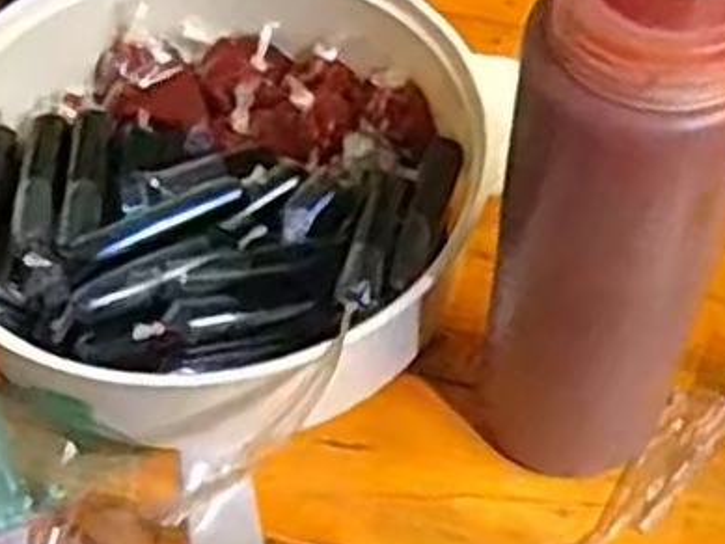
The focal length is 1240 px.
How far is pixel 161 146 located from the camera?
0.532 meters

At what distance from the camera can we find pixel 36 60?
568 mm

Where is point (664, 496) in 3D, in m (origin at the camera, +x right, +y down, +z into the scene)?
(0.116, 0.087, 0.483)

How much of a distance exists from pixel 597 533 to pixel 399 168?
0.168 metres

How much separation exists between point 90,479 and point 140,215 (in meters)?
0.107

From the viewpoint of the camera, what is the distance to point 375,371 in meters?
0.504

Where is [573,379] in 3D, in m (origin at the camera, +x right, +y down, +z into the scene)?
(0.073, 0.038, 0.438)

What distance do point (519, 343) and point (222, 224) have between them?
12.7 centimetres

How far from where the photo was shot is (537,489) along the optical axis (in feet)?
1.605

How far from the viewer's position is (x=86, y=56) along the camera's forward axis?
1.937 ft

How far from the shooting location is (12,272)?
0.490 m

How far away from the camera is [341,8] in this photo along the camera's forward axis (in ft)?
1.929

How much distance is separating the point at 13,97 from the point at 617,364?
306mm

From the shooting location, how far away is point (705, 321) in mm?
540

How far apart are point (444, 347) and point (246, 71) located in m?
0.159

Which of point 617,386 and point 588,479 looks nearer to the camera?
point 617,386

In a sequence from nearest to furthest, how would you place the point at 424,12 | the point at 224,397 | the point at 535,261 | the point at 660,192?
the point at 660,192 < the point at 535,261 < the point at 224,397 < the point at 424,12

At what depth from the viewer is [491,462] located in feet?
1.630

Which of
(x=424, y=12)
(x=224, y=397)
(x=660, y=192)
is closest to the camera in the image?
(x=660, y=192)

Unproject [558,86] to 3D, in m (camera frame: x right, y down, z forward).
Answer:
(0.053, -0.050, 0.348)

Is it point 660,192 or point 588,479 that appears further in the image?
point 588,479

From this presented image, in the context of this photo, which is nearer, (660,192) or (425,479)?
(660,192)

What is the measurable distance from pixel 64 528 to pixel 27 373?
0.066 metres
